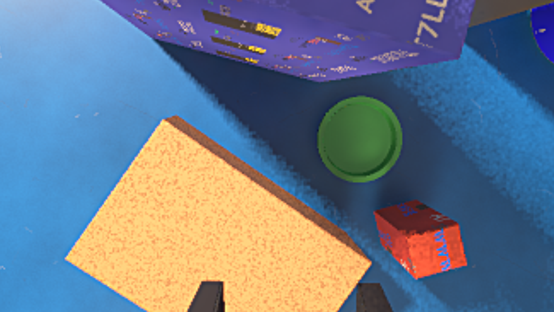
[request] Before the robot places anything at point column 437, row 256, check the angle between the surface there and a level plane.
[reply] ~0°
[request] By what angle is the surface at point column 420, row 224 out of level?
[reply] ~89°
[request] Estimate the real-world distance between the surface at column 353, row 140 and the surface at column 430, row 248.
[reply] ~85 mm
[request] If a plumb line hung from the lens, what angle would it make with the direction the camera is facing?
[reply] ~8°
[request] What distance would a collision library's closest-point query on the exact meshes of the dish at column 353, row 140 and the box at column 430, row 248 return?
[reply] ~21 mm
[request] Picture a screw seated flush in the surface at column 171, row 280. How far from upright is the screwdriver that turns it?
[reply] ~0°
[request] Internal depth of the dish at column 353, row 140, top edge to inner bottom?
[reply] ~7 mm
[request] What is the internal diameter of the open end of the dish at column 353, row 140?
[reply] ~47 mm
